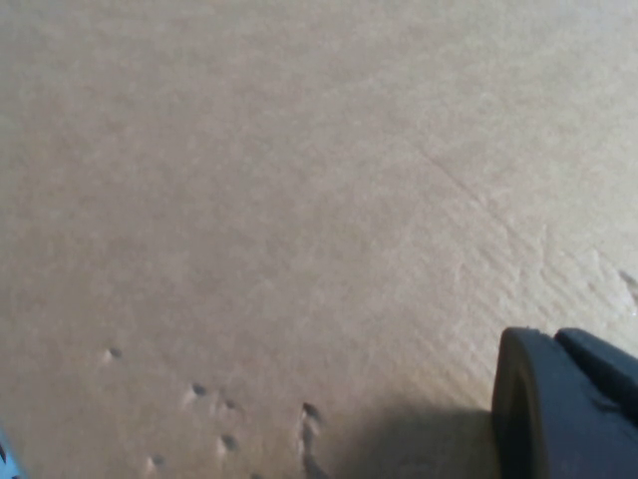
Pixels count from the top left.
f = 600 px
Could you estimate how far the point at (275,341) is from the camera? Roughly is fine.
0.12 metres.
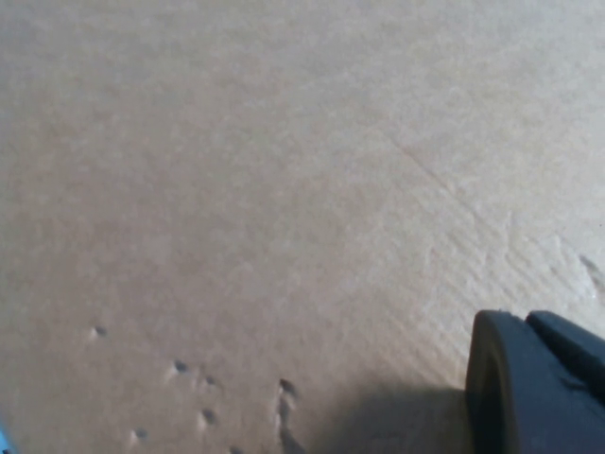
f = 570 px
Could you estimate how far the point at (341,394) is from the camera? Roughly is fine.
0.11 metres.
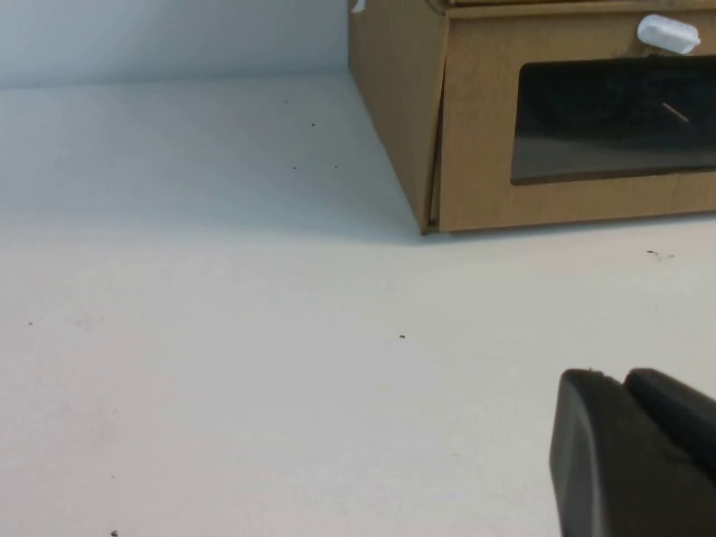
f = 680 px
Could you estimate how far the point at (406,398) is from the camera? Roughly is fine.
0.32 metres.
